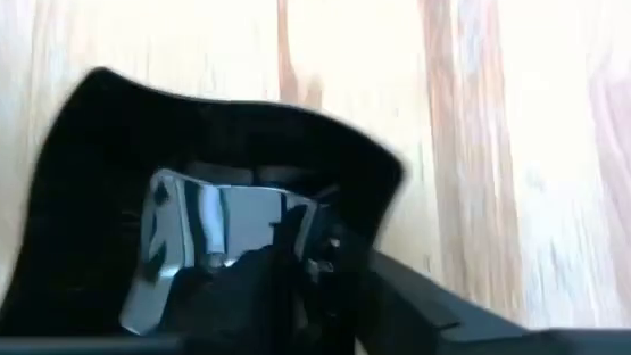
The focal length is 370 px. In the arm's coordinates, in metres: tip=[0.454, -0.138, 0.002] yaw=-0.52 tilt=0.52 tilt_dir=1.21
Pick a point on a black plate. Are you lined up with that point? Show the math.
Black plate: pixel (131, 208)
Going straight down, the gripper lands at: (303, 253)
Error right in the image ≈ -0.058 m
Error up in the image ≈ 0.014 m
Image right, in the arm's axes = (cos(yaw), sin(yaw)) = (cos(-0.52), sin(-0.52)) = (0.868, -0.497)
Image up, in the arm's axes = (-sin(yaw), cos(yaw)) = (0.497, 0.868)
Move = error right · image right + error up · image up = -0.058 · (0.868, -0.497) + 0.014 · (0.497, 0.868) = (-0.043, 0.041) m
Goal = tip + move = (0.454, -0.138) + (-0.043, 0.041) = (0.411, -0.097) m
Length of the move = √((-0.043)² + 0.041²) = 0.059 m
Lined up (within 0.02 m)? 0.059 ≥ 0.02, so no
